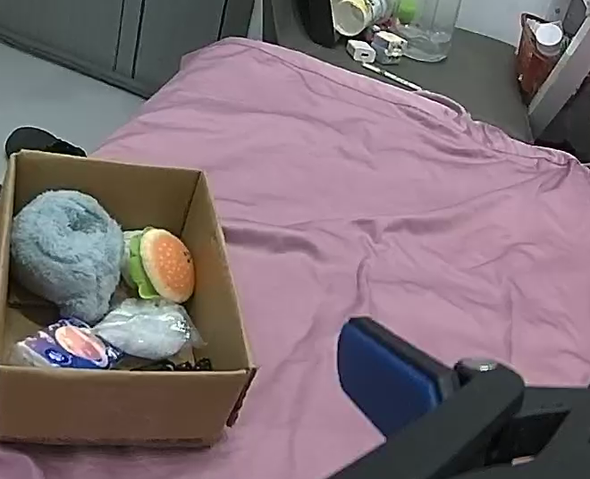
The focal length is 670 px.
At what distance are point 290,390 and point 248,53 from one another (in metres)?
0.533

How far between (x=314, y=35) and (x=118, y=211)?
0.679 m

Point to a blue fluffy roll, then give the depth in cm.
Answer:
(65, 253), 44.8 cm

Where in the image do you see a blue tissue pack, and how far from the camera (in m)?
[61, 347], 0.423 m

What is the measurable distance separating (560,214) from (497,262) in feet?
0.496

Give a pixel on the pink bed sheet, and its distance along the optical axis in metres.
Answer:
(441, 214), 0.715 metres

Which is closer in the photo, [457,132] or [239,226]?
[239,226]

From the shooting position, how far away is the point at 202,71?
2.752ft

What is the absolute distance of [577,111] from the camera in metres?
1.235

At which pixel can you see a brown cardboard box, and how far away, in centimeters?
(119, 405), 38.9 centimeters

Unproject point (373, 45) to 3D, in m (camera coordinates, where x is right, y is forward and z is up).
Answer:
(0.142, 1.104, 0.324)

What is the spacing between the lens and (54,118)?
150.3 centimetres

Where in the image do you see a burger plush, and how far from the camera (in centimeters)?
(170, 264), 50.0 centimeters

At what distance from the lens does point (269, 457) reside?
1.515 feet

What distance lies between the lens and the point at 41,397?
367 millimetres

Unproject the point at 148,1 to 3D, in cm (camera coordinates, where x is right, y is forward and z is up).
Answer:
(-34.4, 153.4, 58.3)

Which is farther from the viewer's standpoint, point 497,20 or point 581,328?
point 497,20

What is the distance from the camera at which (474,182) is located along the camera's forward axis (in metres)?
0.791

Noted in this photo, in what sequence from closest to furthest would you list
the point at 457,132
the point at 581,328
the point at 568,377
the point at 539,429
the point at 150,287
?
1. the point at 539,429
2. the point at 150,287
3. the point at 568,377
4. the point at 581,328
5. the point at 457,132

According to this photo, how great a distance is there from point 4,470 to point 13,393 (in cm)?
7.2

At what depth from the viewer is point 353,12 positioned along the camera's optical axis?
1.102 metres

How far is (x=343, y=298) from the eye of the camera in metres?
0.606
